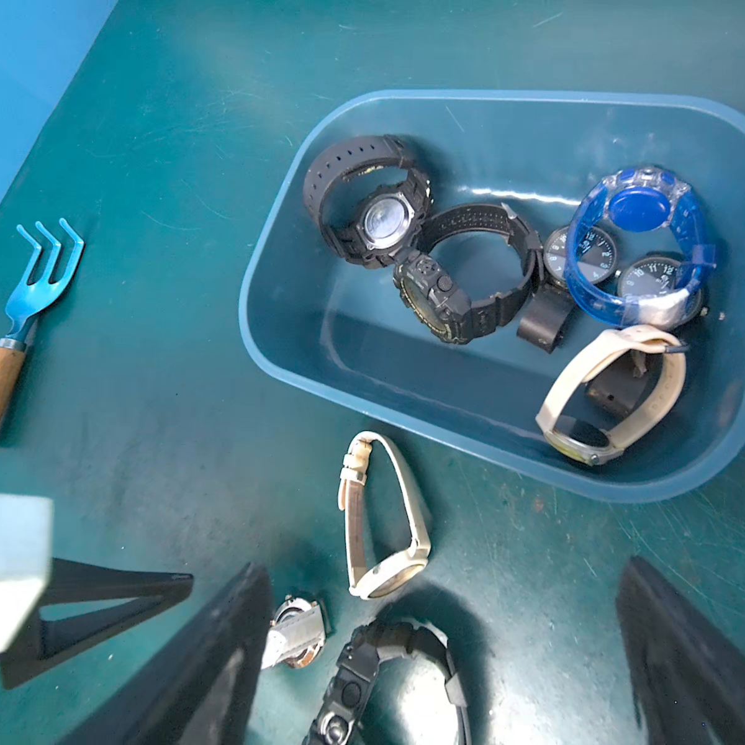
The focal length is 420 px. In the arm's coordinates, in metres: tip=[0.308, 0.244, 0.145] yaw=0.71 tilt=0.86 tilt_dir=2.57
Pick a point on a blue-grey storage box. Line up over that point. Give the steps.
Blue-grey storage box: at (277, 257)
Spot straight below the gripper: (513, 556)
Offset right in the image ≈ -0.119 m
Offset up in the image ≈ 0.150 m
Image right, in the arm's axes = (cos(yaw), sin(yaw)) = (cos(0.71), sin(0.71)) = (0.758, 0.652)
Image up, in the arm's axes = (-sin(yaw), cos(yaw)) = (-0.652, 0.758)
Move = offset right × image right + offset up × image up = -0.119 × (0.758, 0.652) + 0.150 × (-0.652, 0.758) = (-0.188, 0.036) m
New position = tip + move = (0.308, 0.244) + (-0.188, 0.036) = (0.120, 0.280) m
Distance to move = √((-0.188)² + 0.036²) = 0.191 m
Lined up already (within 0.02 m)? 0.191 ≥ 0.02, so no
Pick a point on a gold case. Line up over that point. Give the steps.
Gold case: at (297, 632)
Spot straight below the gripper: (513, 556)
Offset right in the image ≈ -0.106 m
Offset up in the image ≈ -0.034 m
Image right, in the arm's axes = (cos(yaw), sin(yaw)) = (cos(0.71), sin(0.71)) = (0.758, 0.652)
Image up, in the arm's axes = (-sin(yaw), cos(yaw)) = (-0.652, 0.758)
Move = offset right × image right + offset up × image up = -0.106 × (0.758, 0.652) + (-0.034) × (-0.652, 0.758) = (-0.058, -0.095) m
New position = tip + move = (0.308, 0.244) + (-0.058, -0.095) = (0.250, 0.149) m
Distance to move = √((-0.058)² + (-0.095)²) = 0.111 m
Lined up already (within 0.02 m)? 0.111 ≥ 0.02, so no
